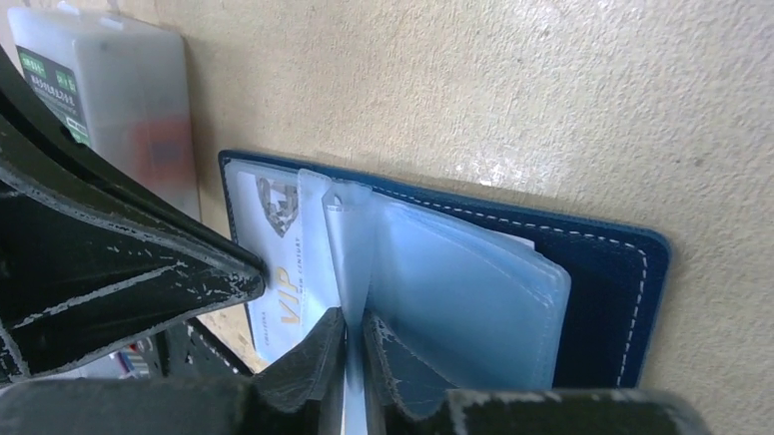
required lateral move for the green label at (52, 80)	left
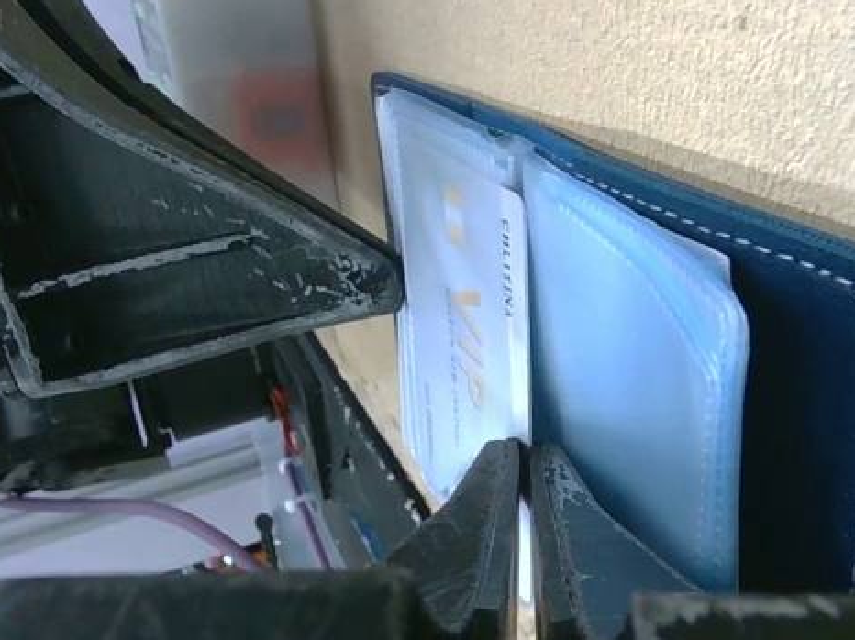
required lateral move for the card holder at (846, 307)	right
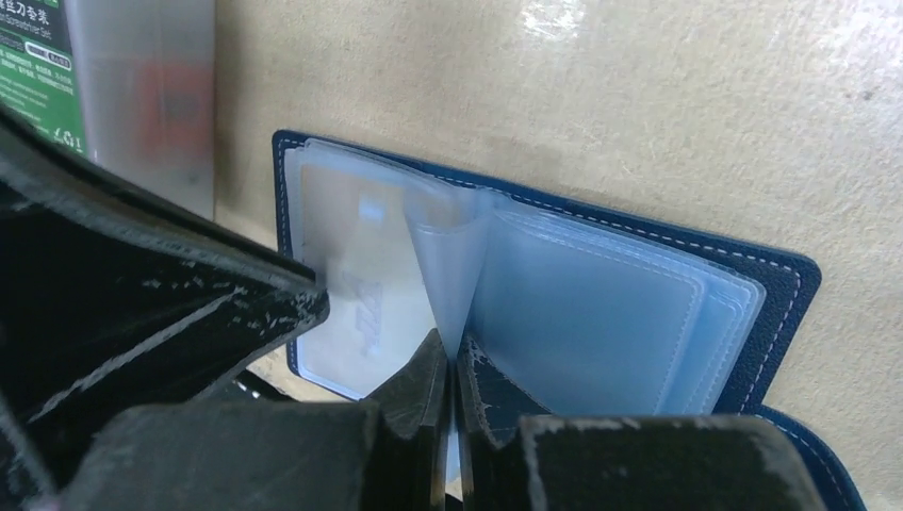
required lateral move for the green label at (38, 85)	left
